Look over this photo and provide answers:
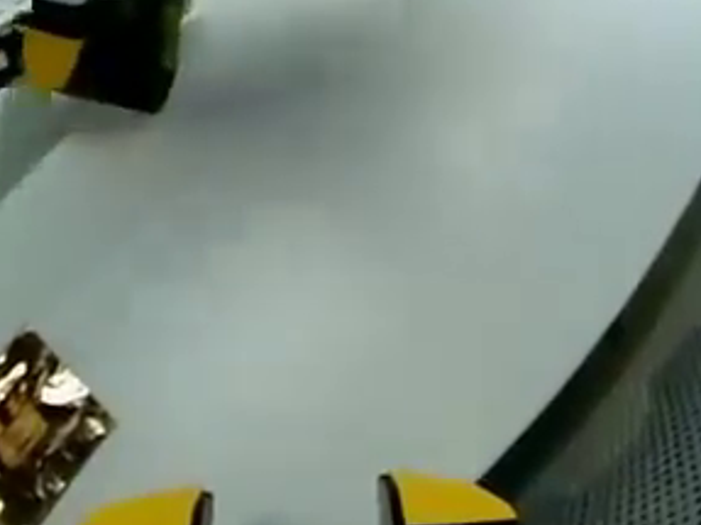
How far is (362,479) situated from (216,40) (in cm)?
20.9

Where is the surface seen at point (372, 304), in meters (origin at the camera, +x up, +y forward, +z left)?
(-0.013, 0.162, -0.007)

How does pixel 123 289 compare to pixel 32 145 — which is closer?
pixel 123 289

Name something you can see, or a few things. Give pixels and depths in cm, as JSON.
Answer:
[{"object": "white desk", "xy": [433, 147], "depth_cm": 18.7}, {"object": "gold sachet", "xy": [23, 435], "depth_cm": 15.1}]

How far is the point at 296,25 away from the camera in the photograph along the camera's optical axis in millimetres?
231

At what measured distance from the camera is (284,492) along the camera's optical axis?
13.7 cm

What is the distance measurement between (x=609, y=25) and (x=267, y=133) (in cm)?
17.2

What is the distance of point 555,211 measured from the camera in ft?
0.553

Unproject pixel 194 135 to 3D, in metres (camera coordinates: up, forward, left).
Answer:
(0.053, 0.205, 0.065)

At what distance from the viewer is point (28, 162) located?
0.214 m

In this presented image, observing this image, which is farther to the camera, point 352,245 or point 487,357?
point 352,245

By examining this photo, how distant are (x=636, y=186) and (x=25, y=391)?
236 millimetres

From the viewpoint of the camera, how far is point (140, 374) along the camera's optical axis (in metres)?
0.159

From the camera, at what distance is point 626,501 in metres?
0.126

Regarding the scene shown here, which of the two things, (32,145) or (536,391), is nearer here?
(536,391)

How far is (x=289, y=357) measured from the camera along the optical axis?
15.6cm

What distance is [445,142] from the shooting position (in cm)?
18.7

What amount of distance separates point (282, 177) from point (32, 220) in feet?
0.376
